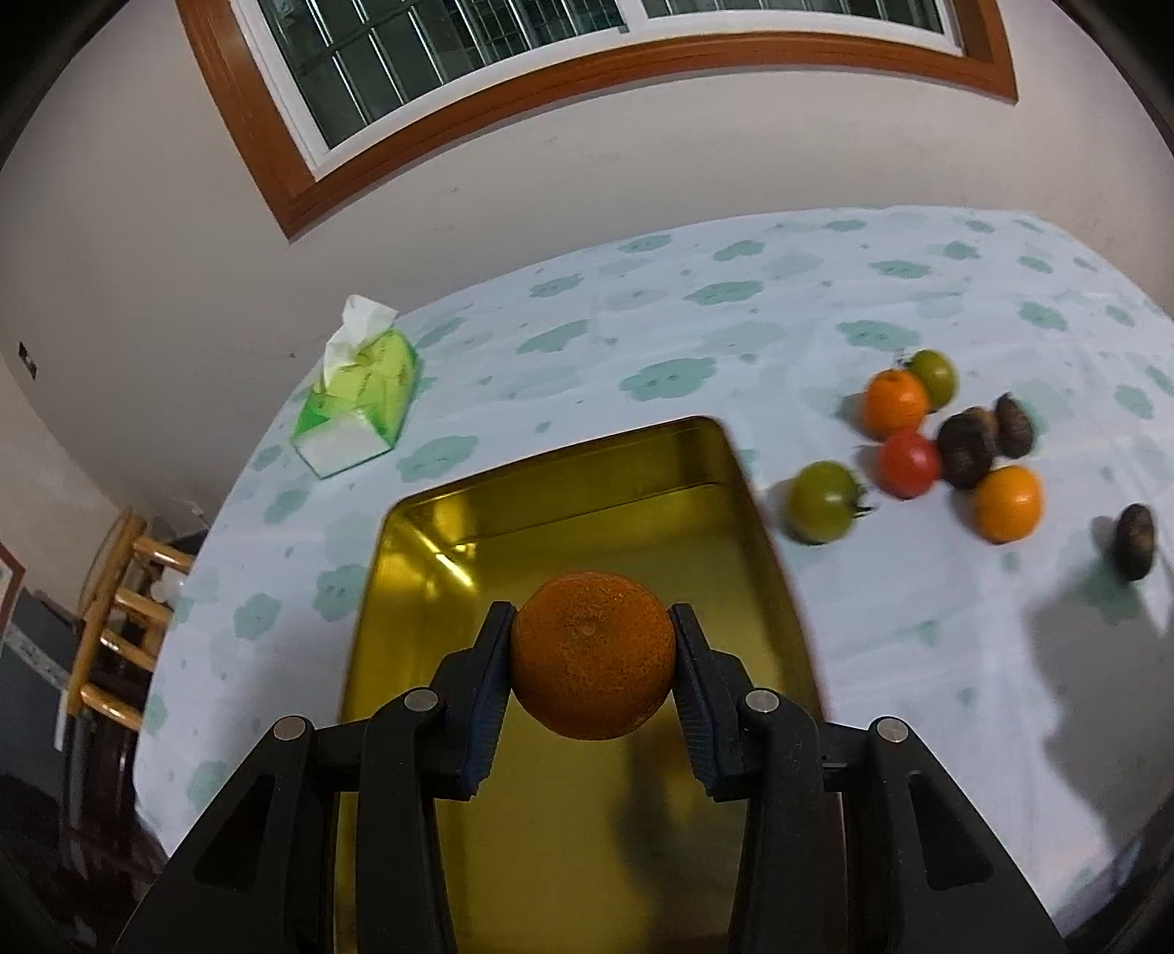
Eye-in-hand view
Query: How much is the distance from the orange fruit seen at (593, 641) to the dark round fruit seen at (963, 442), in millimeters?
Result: 204
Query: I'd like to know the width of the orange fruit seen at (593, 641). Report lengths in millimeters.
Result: 37
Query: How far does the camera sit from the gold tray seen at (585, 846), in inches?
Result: 5.4
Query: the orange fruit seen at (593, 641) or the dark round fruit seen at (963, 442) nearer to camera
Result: orange fruit
